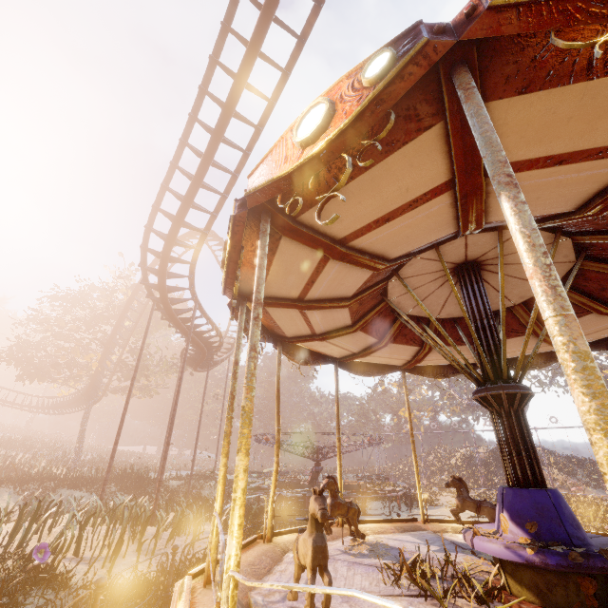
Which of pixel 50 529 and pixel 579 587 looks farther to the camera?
pixel 50 529

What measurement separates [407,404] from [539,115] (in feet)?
22.3

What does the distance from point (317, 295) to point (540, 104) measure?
10.2ft

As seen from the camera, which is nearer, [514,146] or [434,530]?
[514,146]

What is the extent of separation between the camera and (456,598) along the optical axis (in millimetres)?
3139

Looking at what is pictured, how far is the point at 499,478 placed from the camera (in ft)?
118

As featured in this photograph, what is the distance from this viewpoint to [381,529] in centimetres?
609

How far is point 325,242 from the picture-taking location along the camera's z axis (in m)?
3.37

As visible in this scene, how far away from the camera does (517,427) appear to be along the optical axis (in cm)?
383

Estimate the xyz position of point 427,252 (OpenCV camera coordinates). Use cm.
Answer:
(176, -73, 431)

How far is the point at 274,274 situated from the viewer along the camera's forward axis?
409 cm

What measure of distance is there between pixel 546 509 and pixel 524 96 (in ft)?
13.2

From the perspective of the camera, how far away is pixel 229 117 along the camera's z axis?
9742 millimetres

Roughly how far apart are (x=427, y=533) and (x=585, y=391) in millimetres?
6677

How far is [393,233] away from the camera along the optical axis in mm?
3289

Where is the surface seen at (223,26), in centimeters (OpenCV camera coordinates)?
(-232, -803, 878)

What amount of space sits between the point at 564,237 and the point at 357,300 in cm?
283

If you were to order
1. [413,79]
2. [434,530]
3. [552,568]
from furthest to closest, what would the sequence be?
1. [434,530]
2. [552,568]
3. [413,79]

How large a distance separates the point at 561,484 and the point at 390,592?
42475 millimetres

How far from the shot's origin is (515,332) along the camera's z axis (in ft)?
19.8

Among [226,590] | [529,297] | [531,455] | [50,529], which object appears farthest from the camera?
[50,529]

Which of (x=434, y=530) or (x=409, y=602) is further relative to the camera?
(x=434, y=530)

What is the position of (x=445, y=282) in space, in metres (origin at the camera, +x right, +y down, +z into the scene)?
(2.54, -0.39, 5.48)
